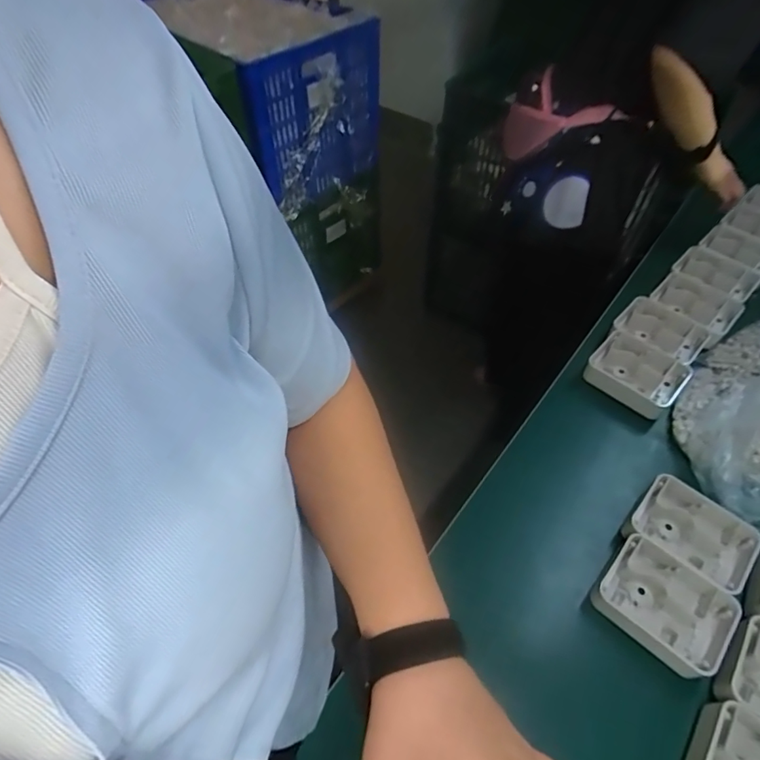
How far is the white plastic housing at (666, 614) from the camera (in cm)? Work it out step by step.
Edges: (607, 570), (726, 652)
Physical span ~ 16.3 cm
Span in the image = sqrt((726 - 607)**2 + (652 - 570)**2) = 145 px
Focal length ~ 490 px
Depth = focal length * physical span / span in the image = 490 * 16.3 / 145 = 55.1 cm
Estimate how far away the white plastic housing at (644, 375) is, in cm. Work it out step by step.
Edges: (595, 350), (675, 400)
Physical span ~ 14.4 cm
Span in the image = sqrt((675 - 595)**2 + (400 - 350)**2) = 94 px
Depth = focal length * physical span / span in the image = 490 * 14.4 / 94 = 75.1 cm
